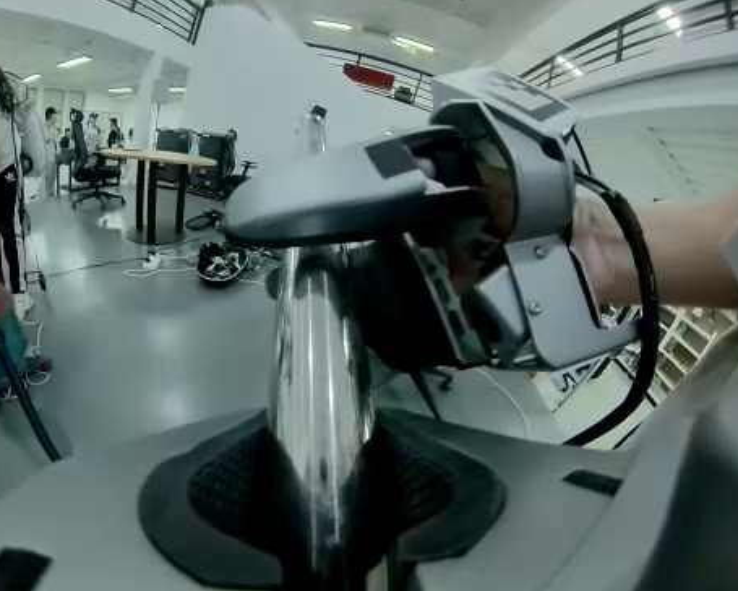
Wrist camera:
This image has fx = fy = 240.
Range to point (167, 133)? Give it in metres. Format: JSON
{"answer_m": 2.74}
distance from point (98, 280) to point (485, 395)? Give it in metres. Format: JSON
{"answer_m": 2.66}
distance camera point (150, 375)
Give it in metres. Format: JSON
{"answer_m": 0.75}
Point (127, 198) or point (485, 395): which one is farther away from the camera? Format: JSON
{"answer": "point (127, 198)"}
